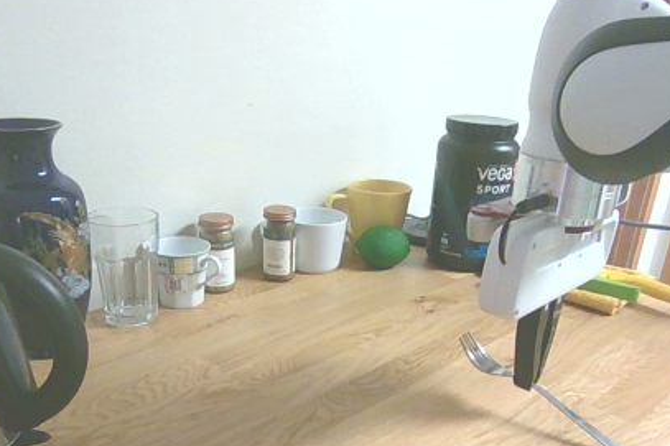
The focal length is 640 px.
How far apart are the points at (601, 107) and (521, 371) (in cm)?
30.0
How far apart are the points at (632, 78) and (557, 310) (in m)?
0.270
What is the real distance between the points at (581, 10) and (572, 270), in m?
0.219
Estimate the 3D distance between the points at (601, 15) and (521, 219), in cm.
16.0
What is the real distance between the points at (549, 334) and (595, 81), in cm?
27.7
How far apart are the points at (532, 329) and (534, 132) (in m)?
0.181
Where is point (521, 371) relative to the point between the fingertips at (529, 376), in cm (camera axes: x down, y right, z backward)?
-0.5, -1.0, 0.5
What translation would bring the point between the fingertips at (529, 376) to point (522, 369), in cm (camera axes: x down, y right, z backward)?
-0.7, -0.9, 0.7
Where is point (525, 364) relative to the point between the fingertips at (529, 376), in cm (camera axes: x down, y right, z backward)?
-1.2, -0.7, 1.3
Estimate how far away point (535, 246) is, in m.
0.518
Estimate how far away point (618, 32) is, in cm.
39.7
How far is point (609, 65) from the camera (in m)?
0.394
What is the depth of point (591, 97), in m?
0.403
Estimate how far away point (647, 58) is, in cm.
38.1
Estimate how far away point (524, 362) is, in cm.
62.9
